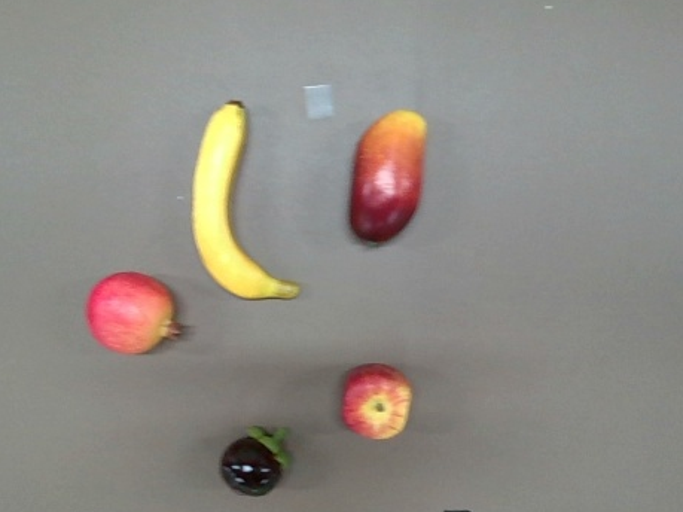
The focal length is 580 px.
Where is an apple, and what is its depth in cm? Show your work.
Pixel: (375, 407)
Edges: (377, 363), (377, 438)
Size in pixels = 438 − 363 = 75 px
Physical size ≈ 6.9 cm
Distance from the camera = focal length × physical size ÷ size in pixels = 580 × 6.9 ÷ 75 = 53.4 cm
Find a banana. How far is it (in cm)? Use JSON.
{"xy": [229, 265], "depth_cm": 54.2}
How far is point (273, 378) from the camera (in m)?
0.588
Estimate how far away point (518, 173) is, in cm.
55.3
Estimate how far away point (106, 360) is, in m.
0.589
